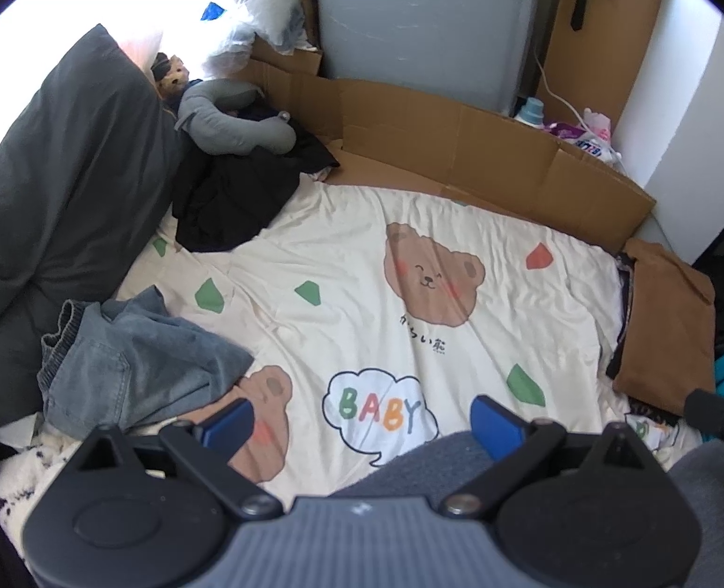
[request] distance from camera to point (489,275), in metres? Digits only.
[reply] 0.490
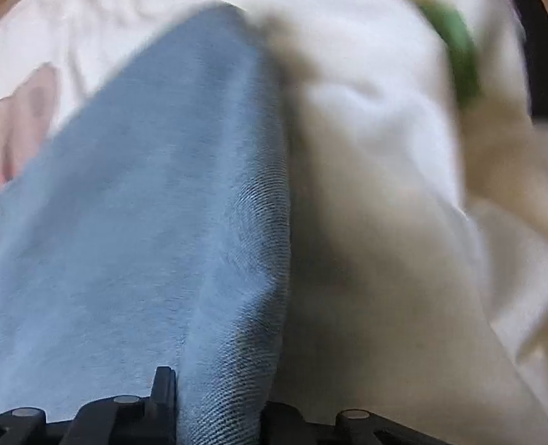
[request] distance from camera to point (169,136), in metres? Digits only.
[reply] 0.180
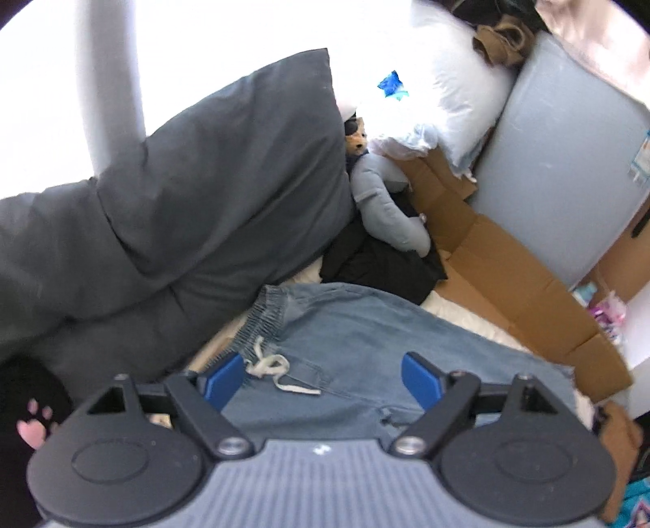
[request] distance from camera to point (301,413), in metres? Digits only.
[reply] 0.528
